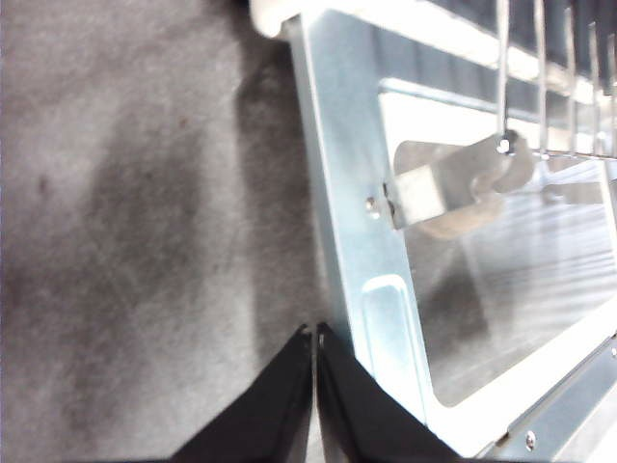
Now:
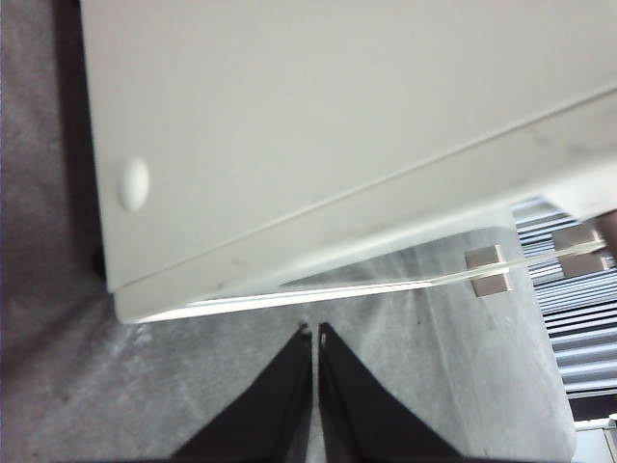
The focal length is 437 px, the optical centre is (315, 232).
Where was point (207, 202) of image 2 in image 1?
out of view
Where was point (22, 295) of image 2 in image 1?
out of view
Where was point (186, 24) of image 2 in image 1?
out of view
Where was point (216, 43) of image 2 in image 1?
out of view
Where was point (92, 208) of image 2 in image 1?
out of view
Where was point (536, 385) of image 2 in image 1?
out of view
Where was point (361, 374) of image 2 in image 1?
on the gripper
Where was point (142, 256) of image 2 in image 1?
out of view
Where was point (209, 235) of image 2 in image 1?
out of view
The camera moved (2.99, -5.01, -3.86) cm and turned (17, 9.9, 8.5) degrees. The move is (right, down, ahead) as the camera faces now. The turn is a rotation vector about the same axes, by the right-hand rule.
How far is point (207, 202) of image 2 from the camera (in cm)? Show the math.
Same point in image 1: out of view, so can't triangulate
Estimated depth ~ 13.4 cm
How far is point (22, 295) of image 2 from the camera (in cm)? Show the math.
Same point in image 1: out of view, so can't triangulate
Estimated depth ~ 16.8 cm
